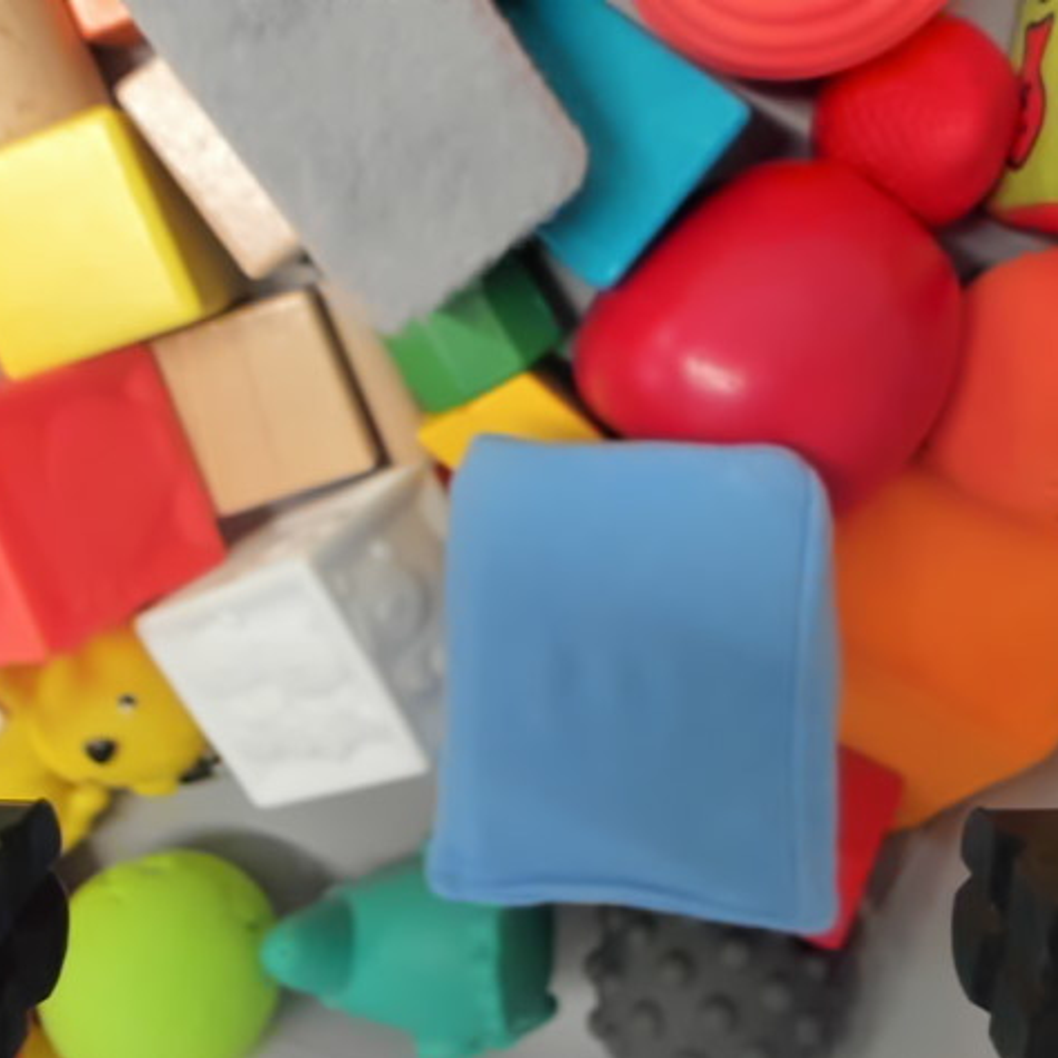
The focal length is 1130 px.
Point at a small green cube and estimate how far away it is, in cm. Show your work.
Location: (496, 324)
Edge pixels: (410, 386), (543, 296)
Size in the image = √((543 − 410)² + (386 − 296)²) = 161 px
True size ≈ 3.7 cm
Depth = focal length × true size / size in the image = 1130 × 3.7 / 161 = 26.0 cm
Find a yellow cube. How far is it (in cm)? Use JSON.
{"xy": [81, 255], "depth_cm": 23.5}
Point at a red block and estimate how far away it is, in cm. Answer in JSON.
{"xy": [25, 512], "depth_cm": 23.4}
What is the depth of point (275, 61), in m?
0.199
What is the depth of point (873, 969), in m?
0.314
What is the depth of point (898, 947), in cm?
30.7
